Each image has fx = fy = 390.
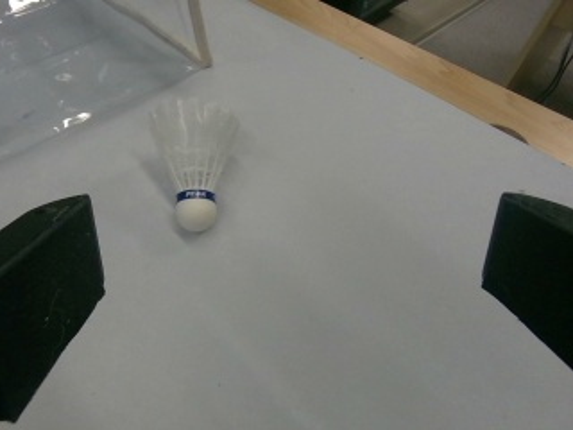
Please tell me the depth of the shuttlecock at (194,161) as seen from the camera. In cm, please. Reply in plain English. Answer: Somewhere near 27.3 cm.
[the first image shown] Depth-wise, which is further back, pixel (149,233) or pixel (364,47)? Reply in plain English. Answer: The more distant is pixel (364,47).
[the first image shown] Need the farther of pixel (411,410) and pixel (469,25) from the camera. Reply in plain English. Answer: Probably pixel (469,25).
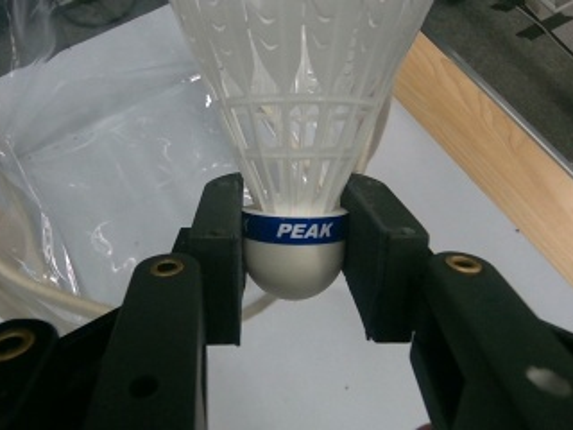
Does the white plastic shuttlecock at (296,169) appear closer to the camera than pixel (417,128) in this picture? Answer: yes
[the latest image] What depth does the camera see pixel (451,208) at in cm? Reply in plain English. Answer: Pixel (451,208) sits about 35.6 cm away.
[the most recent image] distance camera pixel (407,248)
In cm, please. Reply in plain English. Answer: The camera is 7.9 cm from pixel (407,248).
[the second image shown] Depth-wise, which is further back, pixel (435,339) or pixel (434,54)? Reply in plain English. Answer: Pixel (434,54) is deeper.
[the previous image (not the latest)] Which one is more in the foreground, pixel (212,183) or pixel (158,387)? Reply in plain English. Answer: Pixel (158,387) is closer to the camera.
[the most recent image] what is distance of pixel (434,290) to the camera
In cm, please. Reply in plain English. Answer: The depth is 7.2 cm.
